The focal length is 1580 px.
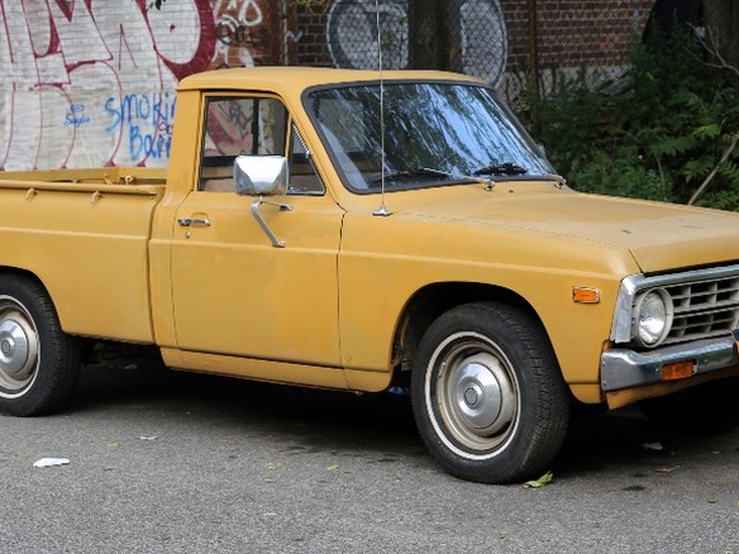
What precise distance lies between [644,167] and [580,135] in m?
0.59

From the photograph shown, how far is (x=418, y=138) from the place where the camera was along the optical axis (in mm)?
8159

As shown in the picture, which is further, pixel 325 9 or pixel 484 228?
pixel 325 9

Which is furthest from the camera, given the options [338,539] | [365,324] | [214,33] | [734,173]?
[214,33]

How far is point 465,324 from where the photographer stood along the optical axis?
718 centimetres

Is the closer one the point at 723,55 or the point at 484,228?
the point at 484,228

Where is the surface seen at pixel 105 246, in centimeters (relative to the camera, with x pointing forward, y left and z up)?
(855, 143, 17)

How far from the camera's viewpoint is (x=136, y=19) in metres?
15.0

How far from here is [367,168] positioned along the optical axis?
791cm

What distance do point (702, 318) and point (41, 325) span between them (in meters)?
3.88

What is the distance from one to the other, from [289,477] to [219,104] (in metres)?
2.16

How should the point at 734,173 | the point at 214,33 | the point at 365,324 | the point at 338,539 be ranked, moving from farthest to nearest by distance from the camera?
1. the point at 214,33
2. the point at 734,173
3. the point at 365,324
4. the point at 338,539

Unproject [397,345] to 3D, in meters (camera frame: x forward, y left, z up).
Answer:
(7.54, -0.14, -0.33)

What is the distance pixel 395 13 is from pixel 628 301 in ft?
27.8

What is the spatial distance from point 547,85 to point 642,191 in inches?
107

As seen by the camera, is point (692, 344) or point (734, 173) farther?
point (734, 173)

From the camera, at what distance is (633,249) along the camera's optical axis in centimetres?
671

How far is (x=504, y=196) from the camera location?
7.99 m

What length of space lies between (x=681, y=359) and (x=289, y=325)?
201cm

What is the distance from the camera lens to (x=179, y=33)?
14657 millimetres

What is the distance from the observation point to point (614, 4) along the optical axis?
17071 mm

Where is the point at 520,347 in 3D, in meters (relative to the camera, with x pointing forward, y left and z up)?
(6.97, -0.67, -0.31)

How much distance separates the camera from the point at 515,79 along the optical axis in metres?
14.8
